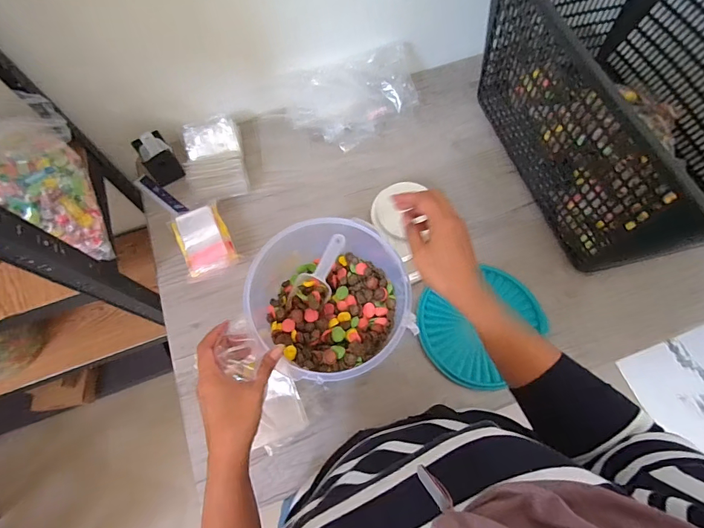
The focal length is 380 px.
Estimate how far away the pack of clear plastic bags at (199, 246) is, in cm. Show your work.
Endpoints: (191, 210), (214, 271)
Real span: about 11.5 cm
Span in pixels = sqrt((214 - 191)^2 + (271 - 210)^2) = 65 px
Depth = focal length * real span / span in pixels = 380 * 11.5 / 65 = 67.2 cm
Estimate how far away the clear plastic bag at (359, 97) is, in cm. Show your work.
Endpoints: (290, 121), (413, 81)
Real span: about 26.0 cm
Span in pixels = sqrt((413 - 290)^2 + (121 - 81)^2) = 129 px
Depth = focal length * real span / span in pixels = 380 * 26.0 / 129 = 76.6 cm
